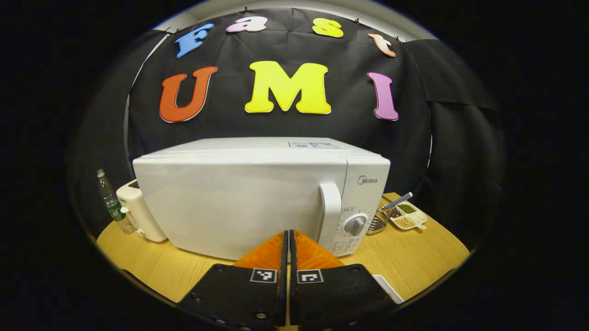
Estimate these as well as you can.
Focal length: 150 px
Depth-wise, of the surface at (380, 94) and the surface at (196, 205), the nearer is the surface at (196, 205).
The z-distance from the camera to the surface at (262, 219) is 0.177m.
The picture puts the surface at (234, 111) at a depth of 0.499m.
